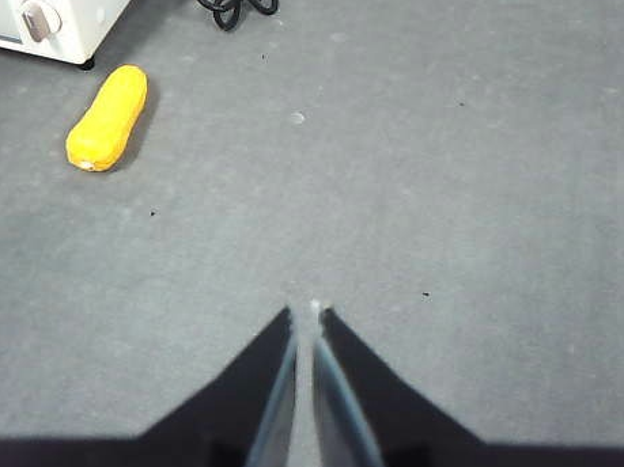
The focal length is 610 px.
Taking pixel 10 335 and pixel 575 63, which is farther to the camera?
pixel 575 63

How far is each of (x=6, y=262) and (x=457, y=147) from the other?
428 mm

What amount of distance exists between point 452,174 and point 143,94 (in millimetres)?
311

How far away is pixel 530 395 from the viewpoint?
48.1 centimetres

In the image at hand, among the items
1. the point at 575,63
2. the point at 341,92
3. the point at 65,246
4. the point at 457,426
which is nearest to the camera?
the point at 457,426

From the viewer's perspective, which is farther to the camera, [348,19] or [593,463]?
[348,19]

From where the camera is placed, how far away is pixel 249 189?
0.566m

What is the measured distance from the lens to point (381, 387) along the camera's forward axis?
95 millimetres

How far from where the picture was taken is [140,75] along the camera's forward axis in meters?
0.592

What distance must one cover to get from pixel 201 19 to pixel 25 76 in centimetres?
20.1

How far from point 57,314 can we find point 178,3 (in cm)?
40.3

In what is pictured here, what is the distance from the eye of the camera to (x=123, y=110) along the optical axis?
56.0 cm

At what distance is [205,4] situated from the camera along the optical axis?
645 mm

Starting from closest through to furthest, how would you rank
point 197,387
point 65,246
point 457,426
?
point 457,426, point 197,387, point 65,246

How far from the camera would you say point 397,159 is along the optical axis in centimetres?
60.4

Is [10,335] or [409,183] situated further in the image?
[409,183]

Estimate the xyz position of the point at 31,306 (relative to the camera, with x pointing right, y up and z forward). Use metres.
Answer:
(-0.218, -0.056, 0.482)

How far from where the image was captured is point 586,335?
1.685 feet

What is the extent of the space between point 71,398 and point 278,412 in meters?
0.400

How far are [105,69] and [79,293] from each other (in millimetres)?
262

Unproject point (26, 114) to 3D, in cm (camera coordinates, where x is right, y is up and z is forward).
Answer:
(-27.5, 11.5, 58.9)

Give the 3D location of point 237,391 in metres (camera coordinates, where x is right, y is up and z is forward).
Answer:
(-0.011, -0.023, 0.091)

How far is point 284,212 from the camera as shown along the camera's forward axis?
555 mm
